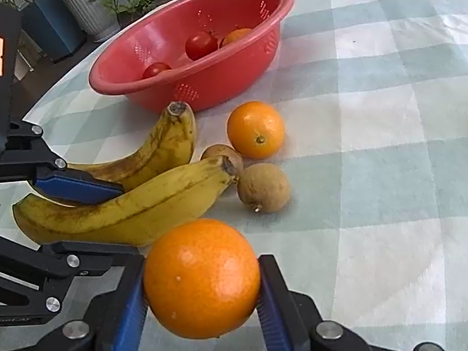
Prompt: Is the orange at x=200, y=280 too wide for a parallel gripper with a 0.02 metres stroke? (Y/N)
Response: Y.

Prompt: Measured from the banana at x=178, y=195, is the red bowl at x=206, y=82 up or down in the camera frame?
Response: Up.

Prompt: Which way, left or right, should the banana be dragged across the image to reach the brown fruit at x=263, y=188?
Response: Right.

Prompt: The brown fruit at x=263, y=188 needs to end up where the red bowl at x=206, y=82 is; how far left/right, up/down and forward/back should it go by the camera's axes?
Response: Left: 0.028 metres / up: 0.073 metres / forward: 0.065 metres.

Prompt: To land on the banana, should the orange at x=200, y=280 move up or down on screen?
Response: Up.

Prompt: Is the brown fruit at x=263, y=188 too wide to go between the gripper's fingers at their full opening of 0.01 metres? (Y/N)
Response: Y.

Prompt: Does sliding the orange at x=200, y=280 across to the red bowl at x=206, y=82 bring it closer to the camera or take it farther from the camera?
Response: Farther.

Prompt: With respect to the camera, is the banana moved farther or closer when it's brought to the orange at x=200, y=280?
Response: Closer.

